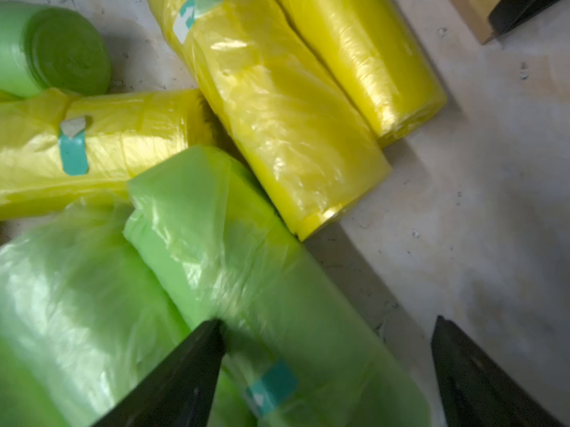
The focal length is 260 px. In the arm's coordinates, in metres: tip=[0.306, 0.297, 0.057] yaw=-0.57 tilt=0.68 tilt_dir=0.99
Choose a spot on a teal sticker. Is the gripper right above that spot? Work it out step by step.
Teal sticker: pixel (274, 388)
Spot straight below the gripper: (322, 335)
Error right in the image ≈ -0.015 m
Error up in the image ≈ -0.012 m
Image right, in the arm's axes = (cos(yaw), sin(yaw)) = (cos(-0.57), sin(-0.57)) = (0.842, -0.540)
Image up, in the arm's axes = (-sin(yaw), cos(yaw)) = (0.540, 0.842)
Move = error right × image right + error up × image up = -0.015 × (0.842, -0.540) + (-0.012) × (0.540, 0.842) = (-0.019, -0.002) m
New position = tip + move = (0.306, 0.297) + (-0.019, -0.002) = (0.287, 0.295) m
Length of the move = √((-0.019)² + (-0.002)²) = 0.019 m
Lined up (within 0.02 m)? 0.019 < 0.02, so yes
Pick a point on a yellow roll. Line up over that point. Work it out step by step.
Yellow roll: pixel (298, 130)
Spot straight below the gripper: (322, 335)
Error right in the image ≈ -0.009 m
Error up in the image ≈ 0.070 m
Image right, in the arm's axes = (cos(yaw), sin(yaw)) = (cos(-0.57), sin(-0.57)) = (0.842, -0.540)
Image up, in the arm's axes = (-sin(yaw), cos(yaw)) = (0.540, 0.842)
Move = error right × image right + error up × image up = -0.009 × (0.842, -0.540) + 0.070 × (0.540, 0.842) = (0.030, 0.064) m
New position = tip + move = (0.306, 0.297) + (0.030, 0.064) = (0.336, 0.361) m
Length of the move = √(0.030² + 0.064²) = 0.071 m
Lined up before moving (within 0.02 m)? 0.071 ≥ 0.02, so no
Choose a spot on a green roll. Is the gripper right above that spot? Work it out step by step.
Green roll: pixel (20, 48)
Spot straight below the gripper: (322, 335)
Error right in the image ≈ -0.132 m
Error up in the image ≈ 0.107 m
Image right, in the arm's axes = (cos(yaw), sin(yaw)) = (cos(-0.57), sin(-0.57)) = (0.842, -0.540)
Image up, in the arm's axes = (-sin(yaw), cos(yaw)) = (0.540, 0.842)
Move = error right × image right + error up × image up = -0.132 × (0.842, -0.540) + 0.107 × (0.540, 0.842) = (-0.053, 0.161) m
New position = tip + move = (0.306, 0.297) + (-0.053, 0.161) = (0.253, 0.458) m
Length of the move = √((-0.053)² + 0.161²) = 0.169 m
Lined up (within 0.02 m)? 0.169 ≥ 0.02, so no
